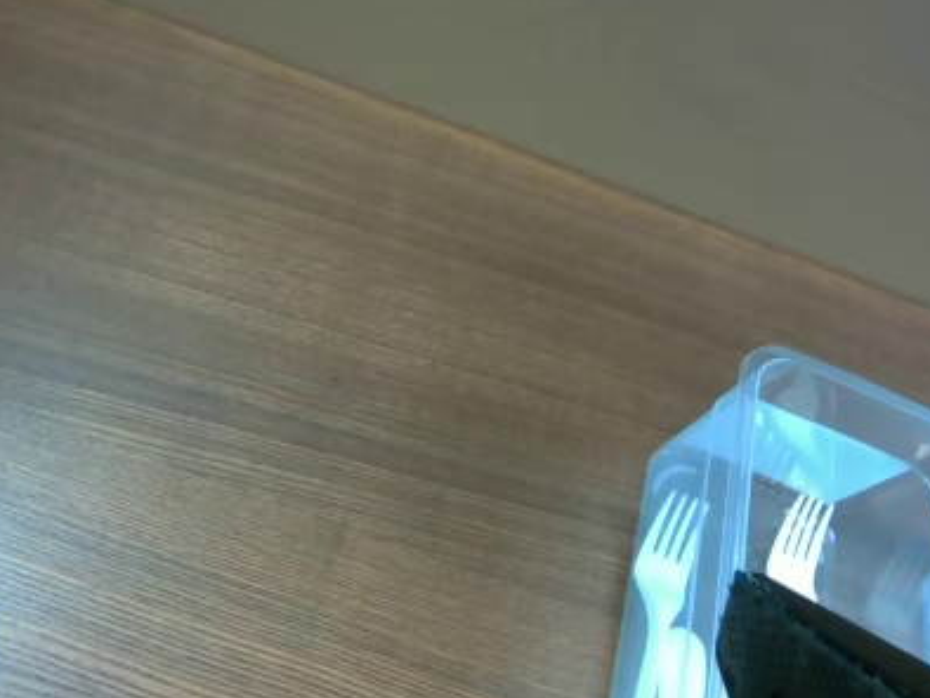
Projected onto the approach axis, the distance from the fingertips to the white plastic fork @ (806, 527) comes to 25.5 cm.
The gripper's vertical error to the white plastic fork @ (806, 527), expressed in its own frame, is 20.0 cm down.
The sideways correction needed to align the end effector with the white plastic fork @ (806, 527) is 24.3 cm to the right.
